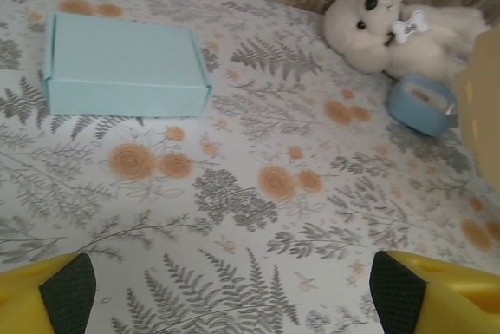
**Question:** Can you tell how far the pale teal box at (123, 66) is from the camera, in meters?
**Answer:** Maybe 0.324 m.

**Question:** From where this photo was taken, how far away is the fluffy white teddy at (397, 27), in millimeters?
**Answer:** The camera is 503 mm from the fluffy white teddy at (397, 27).

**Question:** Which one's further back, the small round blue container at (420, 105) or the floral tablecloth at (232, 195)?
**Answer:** It's the small round blue container.

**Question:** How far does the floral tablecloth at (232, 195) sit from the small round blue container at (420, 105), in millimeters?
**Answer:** They're about 319 mm apart.

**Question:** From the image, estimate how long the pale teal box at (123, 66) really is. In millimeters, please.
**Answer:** It comes to about 153 mm.

